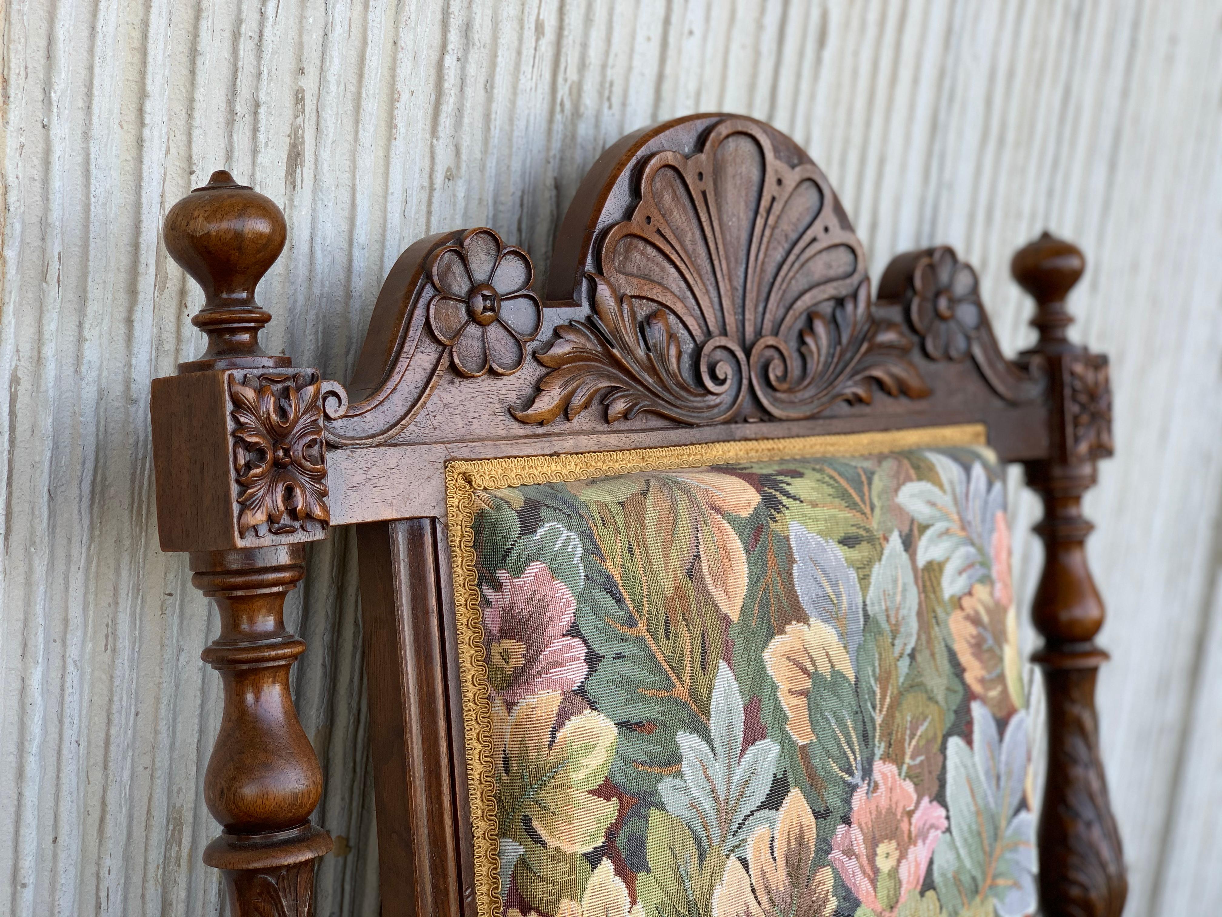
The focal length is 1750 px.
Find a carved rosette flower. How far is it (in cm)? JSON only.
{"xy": [279, 452], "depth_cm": 64.8}
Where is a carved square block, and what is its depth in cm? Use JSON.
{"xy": [238, 459], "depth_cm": 64.0}
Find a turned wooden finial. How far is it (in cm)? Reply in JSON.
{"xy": [227, 267], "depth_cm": 65.2}
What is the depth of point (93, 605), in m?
0.713
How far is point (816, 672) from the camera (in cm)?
76.8
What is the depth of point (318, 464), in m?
0.658
